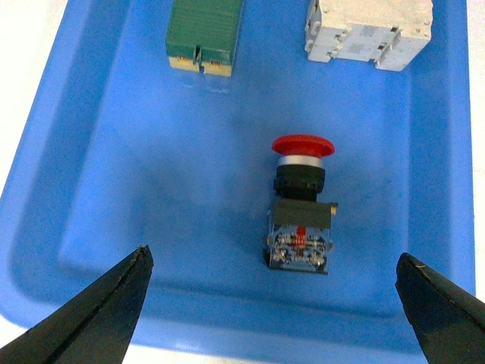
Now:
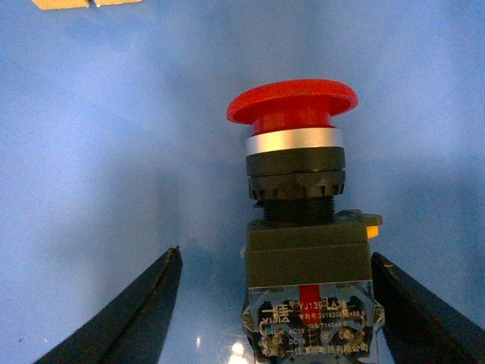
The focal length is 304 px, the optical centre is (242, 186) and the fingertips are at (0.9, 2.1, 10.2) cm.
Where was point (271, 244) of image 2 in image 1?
[287, 205]
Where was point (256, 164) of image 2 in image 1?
[283, 169]
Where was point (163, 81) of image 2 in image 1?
[234, 120]
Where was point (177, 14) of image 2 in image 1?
[246, 87]
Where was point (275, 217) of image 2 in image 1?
[288, 196]
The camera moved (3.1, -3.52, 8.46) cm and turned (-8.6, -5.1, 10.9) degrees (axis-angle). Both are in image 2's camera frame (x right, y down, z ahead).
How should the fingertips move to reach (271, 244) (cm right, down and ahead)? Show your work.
In image 1: (287, 205)
Lens distortion: small
Without the rotation = (287, 205) rotated by (8.6, 5.1, -10.9) degrees = (314, 148)
Parallax in y = 148 - 244 = -96 px
Pixels from centre = 148 - 186 = -38 px
Depth = (focal length * move down - pixels from centre * move ahead) / parallax = (304 * (-3.52) - (-38) * 8.46) / (-96) = (-1070.08 - (-321.48)) / (-96) = -748.6 / (-96) = 7.8 cm
Right of the camera = (x - centre x) * depth / focal length = (271 - 242) * 7.8 / 304 = 0.7 cm
Down from the camera = (y - centre y) * depth / focal length = (244 - 186) * 7.8 / 304 = 1.5 cm
Offset = (right, down, depth) - fingertips = (0.7, 1.5, 7.8) - (0.9, 2.1, 10.2) = (-0.2, -0.6, -2.4) cm
If I closed now, would that point be between the fingertips? maybe
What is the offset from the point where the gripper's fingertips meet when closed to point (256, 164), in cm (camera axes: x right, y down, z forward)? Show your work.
In image 1: (283, 169)
Lens distortion: small
Without the rotation = (283, 169) rotated by (8.6, 5.1, -10.9) degrees = (303, 112)
Parallax in y = 112 - 164 = -52 px
Pixels from centre = 112 - 186 = -74 px
Depth = (focal length * move down - pixels from centre * move ahead) / parallax = (304 * (-3.52) - (-74) * 8.46) / (-52) = (-1070.08 - (-626.04)) / (-52) = -444.04 / (-52) = 8.5 cm
Right of the camera = (x - centre x) * depth / focal length = (256 - 242) * 8.5 / 304 = 0.4 cm
Down from the camera = (y - centre y) * depth / focal length = (164 - 186) * 8.5 / 304 = -0.6 cm
Offset = (right, down, depth) - fingertips = (0.4, -0.6, 8.5) - (0.9, 2.1, 10.2) = (-0.5, -2.7, -1.7) cm
If I closed now, would that point be between the fingertips? no
